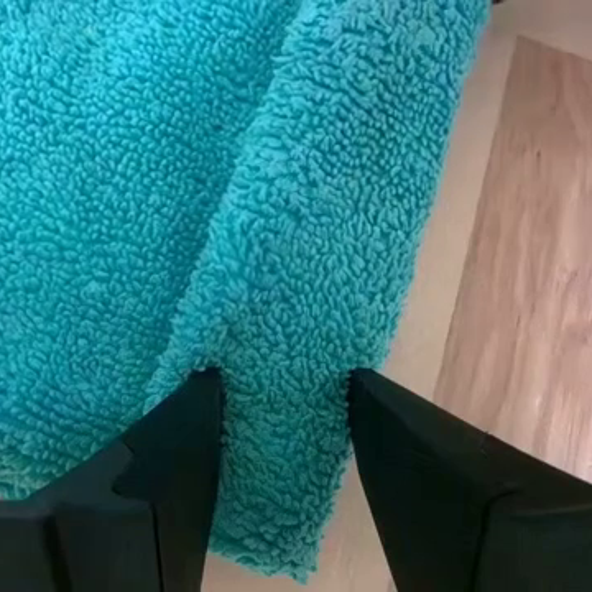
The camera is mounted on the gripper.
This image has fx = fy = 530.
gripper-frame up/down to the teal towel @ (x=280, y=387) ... 0.4 cm up
